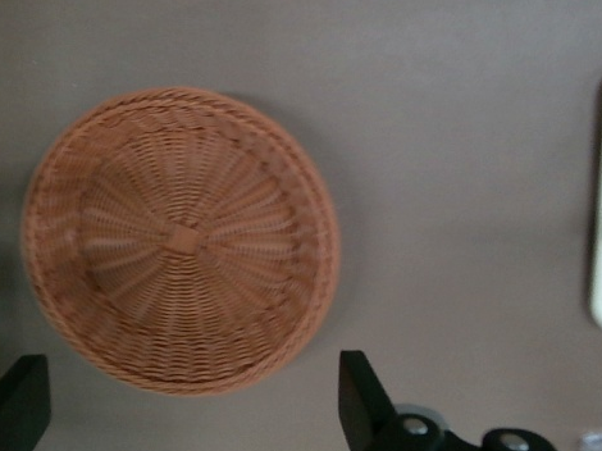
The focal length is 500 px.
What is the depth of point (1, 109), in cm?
49.1
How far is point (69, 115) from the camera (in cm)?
48.8
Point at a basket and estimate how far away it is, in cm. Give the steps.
Location: (181, 235)
Edges: (68, 128), (295, 354)
Size in the image = √((295 - 68)² + (354 - 128)²) = 320 px
Actual size ≈ 28.8 cm
Depth = focal length × actual size / size in the image = 500 × 28.8 / 320 = 45.0 cm
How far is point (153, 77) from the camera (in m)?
0.48
